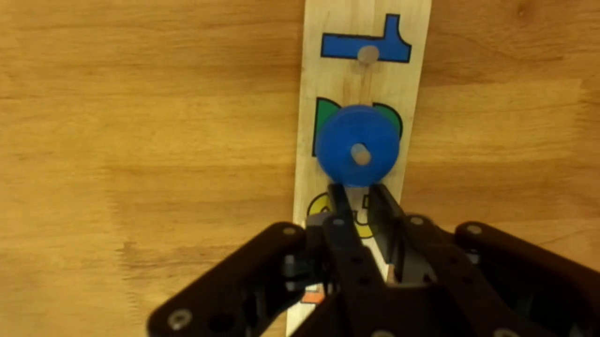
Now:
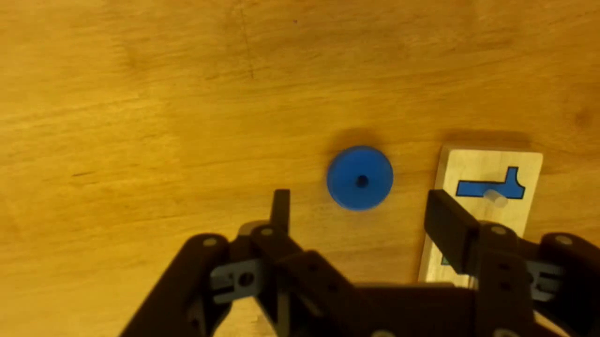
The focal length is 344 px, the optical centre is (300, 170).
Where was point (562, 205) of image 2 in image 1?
[495, 126]
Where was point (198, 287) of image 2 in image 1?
on the gripper
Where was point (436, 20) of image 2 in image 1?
out of view
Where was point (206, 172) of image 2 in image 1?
[48, 40]
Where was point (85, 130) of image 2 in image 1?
out of view
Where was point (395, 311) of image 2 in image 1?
on the gripper
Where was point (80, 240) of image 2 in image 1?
out of view
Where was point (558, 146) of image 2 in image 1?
[493, 45]
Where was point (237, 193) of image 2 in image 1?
[89, 72]
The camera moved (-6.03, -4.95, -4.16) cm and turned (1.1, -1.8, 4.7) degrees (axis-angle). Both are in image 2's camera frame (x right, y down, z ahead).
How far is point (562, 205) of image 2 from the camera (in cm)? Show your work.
In image 1: (495, 126)
Lens distortion: small
With the camera's turn undone = (495, 126) rotated by (-1.1, 1.8, -4.7) degrees = (505, 115)
Shift in y = 115 - 205 = -90 px
Pixels from centre = 115 - 170 = -55 px
Depth = (focal length * move down - pixels from centre * move ahead) / shift = (344 * (-4.95) - (-55) * (-4.16)) / (-90) = (-1702.8 - 228.8) / (-90) = -1931.6 / (-90) = 21.5 cm
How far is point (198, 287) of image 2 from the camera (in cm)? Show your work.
In image 1: it moves with the camera, so can't triangulate
Depth by eye ~ 9.1 cm
